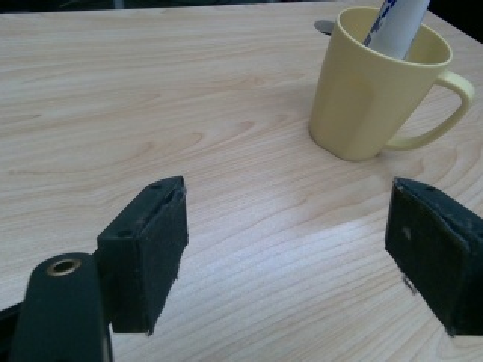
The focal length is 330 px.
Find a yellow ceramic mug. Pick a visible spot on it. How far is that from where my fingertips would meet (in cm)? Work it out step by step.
Where the fingertips would meet: pixel (284, 202), depth ≈ 11.4 cm
Yellow ceramic mug: pixel (373, 88), depth ≈ 22.8 cm
Forward = object depth - fingertip depth = 22.8 - 11.4 = 11.4 cm
Right of the fingertips ≈ 7.2 cm
Down from the fingertips ≈ -7.3 cm
Distance = sqrt(forward^2 + right^2 + down^2) = sqrt(11.4^2 + 7.2^2 + (-7.3)^2) = 15.3 cm
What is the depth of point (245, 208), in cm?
24.1
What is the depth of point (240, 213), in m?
0.237
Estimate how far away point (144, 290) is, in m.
0.070
